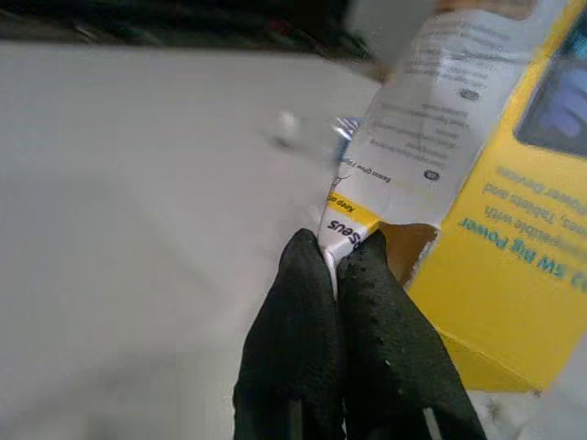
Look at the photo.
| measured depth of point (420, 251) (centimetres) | 9.6 |
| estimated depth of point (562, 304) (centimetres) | 8.9 |
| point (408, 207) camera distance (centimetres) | 9.9 |
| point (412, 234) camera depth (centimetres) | 9.7 |
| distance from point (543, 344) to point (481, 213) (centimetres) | 3.4 |
